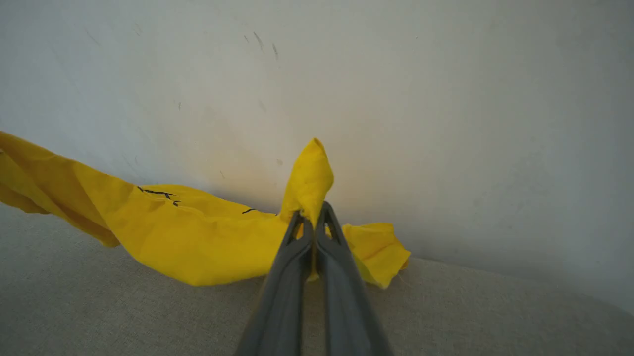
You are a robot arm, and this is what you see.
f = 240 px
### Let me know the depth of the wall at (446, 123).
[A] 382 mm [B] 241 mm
B

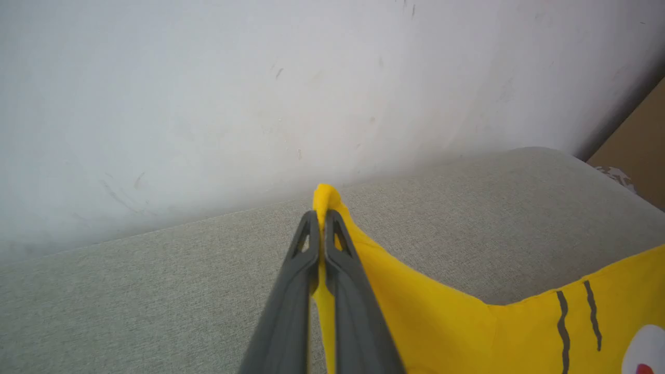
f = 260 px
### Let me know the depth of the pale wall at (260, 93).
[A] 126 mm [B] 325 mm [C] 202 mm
B

